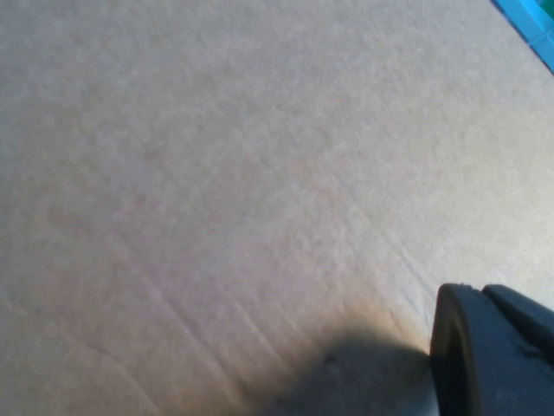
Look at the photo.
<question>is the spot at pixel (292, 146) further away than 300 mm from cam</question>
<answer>No</answer>
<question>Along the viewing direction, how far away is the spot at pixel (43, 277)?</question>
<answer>Around 8.8 cm.</answer>
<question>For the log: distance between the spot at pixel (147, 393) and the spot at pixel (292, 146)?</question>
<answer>Somewhere around 6.7 cm.</answer>
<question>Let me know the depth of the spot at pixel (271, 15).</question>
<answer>Close to 14.7 cm.</answer>
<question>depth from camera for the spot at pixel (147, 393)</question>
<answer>It's roughly 8.8 cm from the lens.</answer>
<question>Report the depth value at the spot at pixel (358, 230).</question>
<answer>About 12.8 cm from the camera.</answer>
